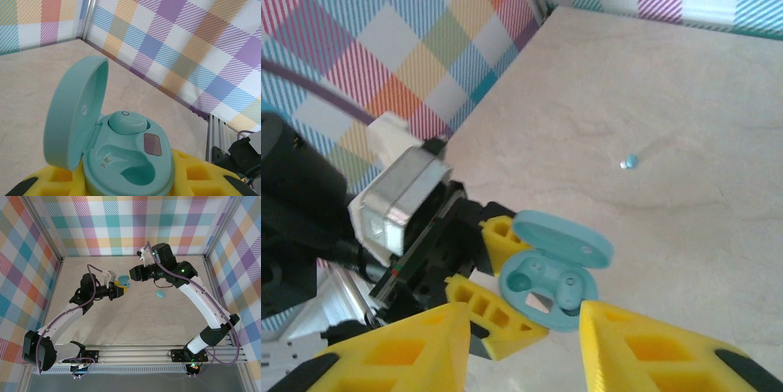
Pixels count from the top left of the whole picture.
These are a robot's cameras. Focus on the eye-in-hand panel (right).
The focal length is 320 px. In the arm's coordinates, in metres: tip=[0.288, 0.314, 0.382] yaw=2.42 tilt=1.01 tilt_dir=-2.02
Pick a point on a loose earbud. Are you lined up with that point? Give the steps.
Loose earbud: pixel (629, 162)
Going straight down, the gripper lands at: (644, 355)
Offset right in the picture ≈ 0.030 m (measured parallel to the ground, though from here the point appears left of the landing spot)
Offset up in the picture ≈ 0.267 m
Picture right, in the arm's axes = (cos(yaw), sin(yaw)) = (cos(2.42), sin(2.42)) = (-0.751, 0.661)
Picture up, in the arm's axes = (-sin(yaw), cos(yaw)) = (-0.661, -0.751)
Move = offset right * picture right + offset up * picture up = 0.030 * (-0.751, 0.661) + 0.267 * (-0.661, -0.751) = (-0.199, -0.181) m
Target = tip + move = (0.288, 0.314) + (-0.199, -0.181) = (0.089, 0.133) m
Distance to move = sqrt((-0.199)^2 + (-0.181)^2) = 0.269 m
Lined up (within 0.02 m)? 0.269 >= 0.02, so no
